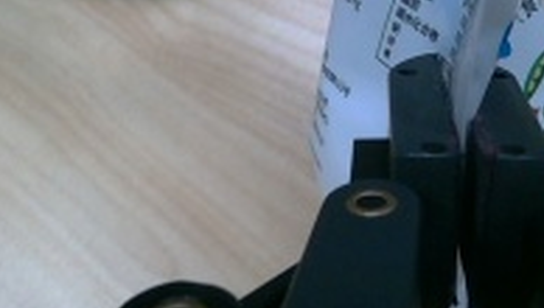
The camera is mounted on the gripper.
1. From where this photo was taken, how far away is the surface at column 1, row 236, in centimeters? No need to be exact. Number only.
21
2. How far from the camera would you say the surface at column 79, row 275 is, in centimeters? No need to be exact. Number only.
20
3. How far away does the surface at column 270, row 259 sit from the point where this was shot, in centimeters? No need to be exact. Number only.
19
